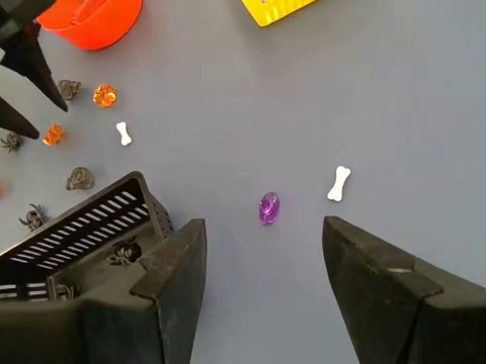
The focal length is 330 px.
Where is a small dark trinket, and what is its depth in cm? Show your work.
Pixel: (82, 178)
Endpoints: (68, 178), (93, 178)
Span in the image = 93 - 68 = 25 px
True span ~ 2.5 cm
Distance = focal length * true span / span in the image = 330 * 2.5 / 25 = 33.0 cm
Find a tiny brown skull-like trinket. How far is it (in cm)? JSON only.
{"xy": [68, 86], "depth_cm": 35.5}
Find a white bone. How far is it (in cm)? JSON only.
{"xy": [342, 172], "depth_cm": 23.3}
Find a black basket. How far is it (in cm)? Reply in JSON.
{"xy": [123, 213], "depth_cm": 26.0}
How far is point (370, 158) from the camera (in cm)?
23.4
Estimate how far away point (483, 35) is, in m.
0.234
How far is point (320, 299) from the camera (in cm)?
21.6
